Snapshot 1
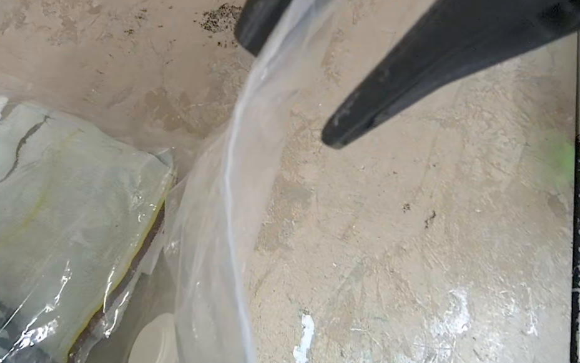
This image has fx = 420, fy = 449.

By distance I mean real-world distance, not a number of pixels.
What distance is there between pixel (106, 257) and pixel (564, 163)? 41.7 cm
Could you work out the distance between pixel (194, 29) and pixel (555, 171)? 39.3 cm
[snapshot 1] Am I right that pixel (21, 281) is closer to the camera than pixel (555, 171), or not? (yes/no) yes
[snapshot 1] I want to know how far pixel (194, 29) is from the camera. 48.3 cm
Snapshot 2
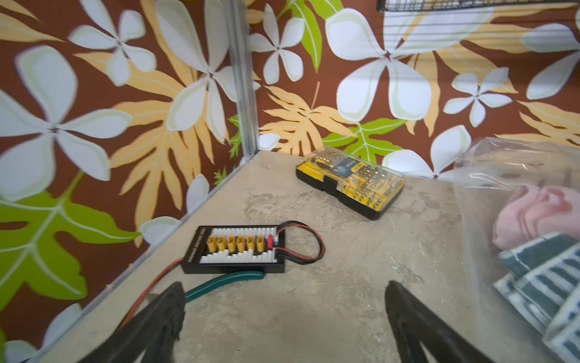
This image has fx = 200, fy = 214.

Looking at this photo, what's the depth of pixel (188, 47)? 36.3 cm
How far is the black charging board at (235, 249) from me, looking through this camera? 28.9 cm
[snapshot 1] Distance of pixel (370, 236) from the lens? 37.0 cm
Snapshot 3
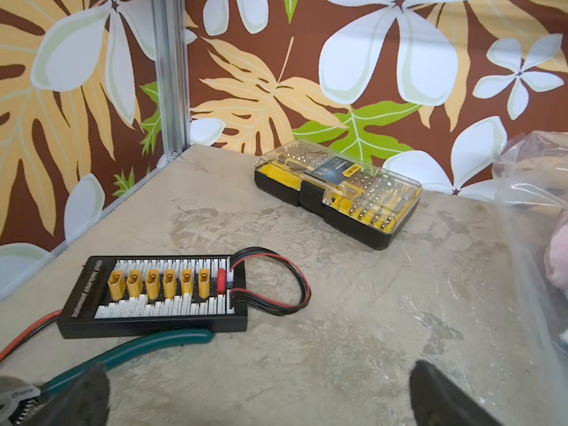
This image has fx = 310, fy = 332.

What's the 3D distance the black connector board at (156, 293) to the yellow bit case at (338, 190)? 21.9 cm
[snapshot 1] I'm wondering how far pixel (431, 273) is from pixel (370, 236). 5.6 cm
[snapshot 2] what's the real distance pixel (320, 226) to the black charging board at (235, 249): 13.9 cm
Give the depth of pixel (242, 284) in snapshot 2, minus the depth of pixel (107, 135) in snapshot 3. -12.6 cm
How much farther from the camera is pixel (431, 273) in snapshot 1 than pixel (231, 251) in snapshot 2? 7.0 cm
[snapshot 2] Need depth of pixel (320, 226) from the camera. 33.8 cm
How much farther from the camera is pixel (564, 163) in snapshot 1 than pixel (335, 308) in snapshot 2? 16.2 cm
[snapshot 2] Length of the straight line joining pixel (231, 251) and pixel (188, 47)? 33.8 cm
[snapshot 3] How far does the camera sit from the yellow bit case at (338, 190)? 35.8 cm
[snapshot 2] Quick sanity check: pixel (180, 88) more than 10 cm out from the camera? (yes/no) yes
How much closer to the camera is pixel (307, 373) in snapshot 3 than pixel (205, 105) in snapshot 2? 20.3 cm
